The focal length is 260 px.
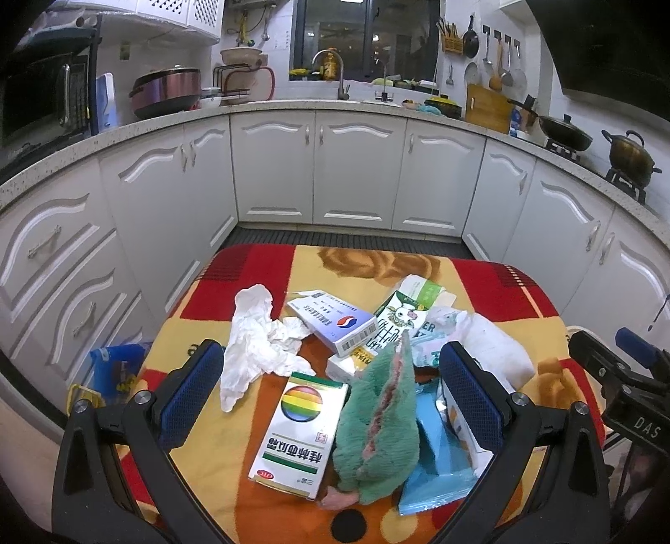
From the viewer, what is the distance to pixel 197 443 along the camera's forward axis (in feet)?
0.553

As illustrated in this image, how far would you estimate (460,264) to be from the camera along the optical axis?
1.335 feet

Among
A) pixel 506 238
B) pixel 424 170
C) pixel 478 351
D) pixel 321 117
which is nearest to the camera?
pixel 478 351

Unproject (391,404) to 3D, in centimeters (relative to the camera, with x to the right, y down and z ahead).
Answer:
(3.8, 8.3, 14.6)

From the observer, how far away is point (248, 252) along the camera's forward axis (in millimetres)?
406

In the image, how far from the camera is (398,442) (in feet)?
0.440

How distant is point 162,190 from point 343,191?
928 mm

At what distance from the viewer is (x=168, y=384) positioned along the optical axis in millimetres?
70

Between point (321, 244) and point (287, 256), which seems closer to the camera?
point (287, 256)

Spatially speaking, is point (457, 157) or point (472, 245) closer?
point (457, 157)

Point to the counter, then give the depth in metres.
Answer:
(209, 114), 0.870 metres

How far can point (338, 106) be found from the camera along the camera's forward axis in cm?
106.2

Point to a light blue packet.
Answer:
[436, 469]

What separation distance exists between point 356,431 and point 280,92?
75.79 inches

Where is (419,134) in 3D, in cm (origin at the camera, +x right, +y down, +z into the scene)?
(45.1, -71.5, 113.2)

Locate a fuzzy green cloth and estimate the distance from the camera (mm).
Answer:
[381,419], 141 mm

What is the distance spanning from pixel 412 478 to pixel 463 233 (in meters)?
1.563

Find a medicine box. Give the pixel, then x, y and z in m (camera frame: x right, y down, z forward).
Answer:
[300, 431], at (-0.024, 0.120, 0.168)

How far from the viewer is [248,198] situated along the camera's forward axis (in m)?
1.399

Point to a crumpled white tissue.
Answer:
(256,339)

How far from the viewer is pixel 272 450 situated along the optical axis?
0.154 meters

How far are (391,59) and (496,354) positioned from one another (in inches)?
79.65
